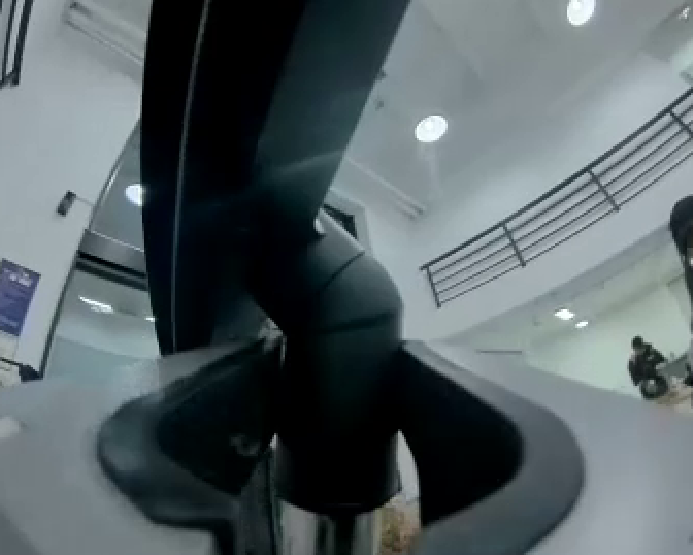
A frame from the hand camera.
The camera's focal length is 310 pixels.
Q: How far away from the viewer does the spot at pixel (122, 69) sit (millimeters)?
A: 2437 millimeters
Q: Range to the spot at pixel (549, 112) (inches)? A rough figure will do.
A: 171 inches
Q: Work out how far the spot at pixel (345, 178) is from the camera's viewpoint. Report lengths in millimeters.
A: 5048 millimeters
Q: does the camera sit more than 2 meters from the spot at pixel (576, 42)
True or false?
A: True
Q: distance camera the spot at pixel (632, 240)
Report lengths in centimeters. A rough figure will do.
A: 320 centimeters
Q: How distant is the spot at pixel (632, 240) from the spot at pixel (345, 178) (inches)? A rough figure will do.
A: 172 inches
